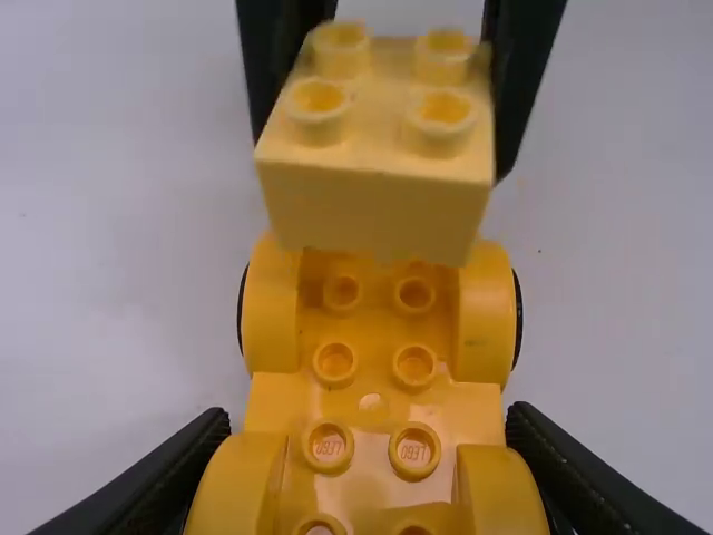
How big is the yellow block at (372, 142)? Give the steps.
Physical size ≈ 3.2 cm
Opposite edges: (262, 134), (493, 151)
Size in the image = √((493 − 262)² + (151 − 134)²) = 232 px
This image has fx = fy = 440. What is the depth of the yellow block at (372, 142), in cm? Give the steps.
Distance = focal length × physical size / size in the image = 440 × 3.2 / 232 = 6.1 cm
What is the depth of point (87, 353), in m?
0.113
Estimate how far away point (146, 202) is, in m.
0.140
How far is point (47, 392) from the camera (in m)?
0.107
